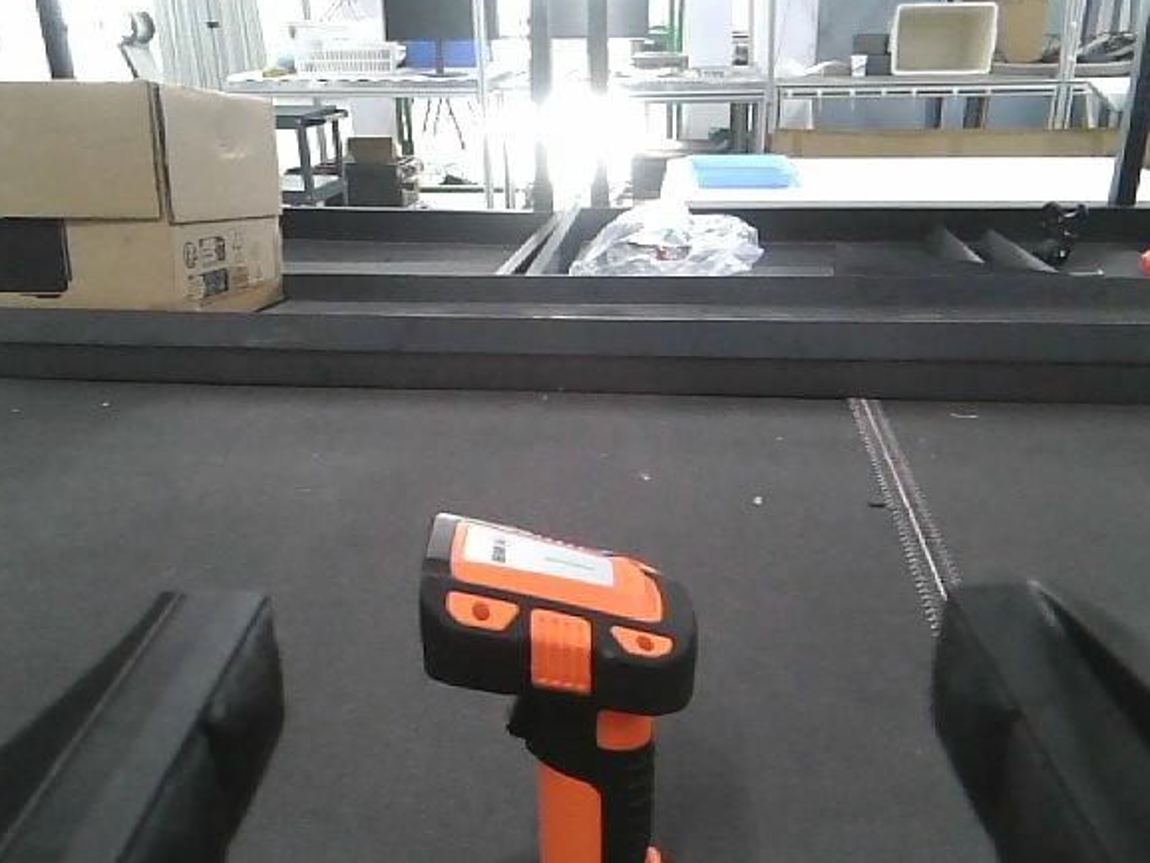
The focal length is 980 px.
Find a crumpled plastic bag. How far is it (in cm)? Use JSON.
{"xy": [661, 241], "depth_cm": 161.8}
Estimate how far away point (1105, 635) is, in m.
0.097
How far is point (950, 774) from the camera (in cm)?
48.9
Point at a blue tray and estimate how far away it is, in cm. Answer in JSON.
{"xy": [743, 172], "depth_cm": 225.5}
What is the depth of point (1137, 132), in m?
1.830
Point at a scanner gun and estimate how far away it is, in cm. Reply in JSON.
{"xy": [556, 659], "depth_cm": 33.0}
